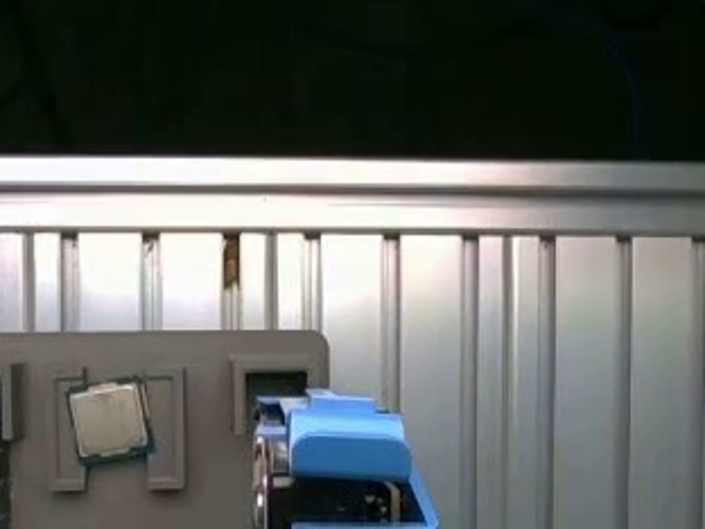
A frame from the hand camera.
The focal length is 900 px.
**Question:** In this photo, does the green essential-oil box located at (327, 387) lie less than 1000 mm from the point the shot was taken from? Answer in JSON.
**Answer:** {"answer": null}

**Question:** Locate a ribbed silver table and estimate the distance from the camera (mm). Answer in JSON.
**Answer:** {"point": [685, 503], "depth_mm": 464}

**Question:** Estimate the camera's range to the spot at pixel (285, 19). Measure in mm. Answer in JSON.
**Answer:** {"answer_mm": 1300}

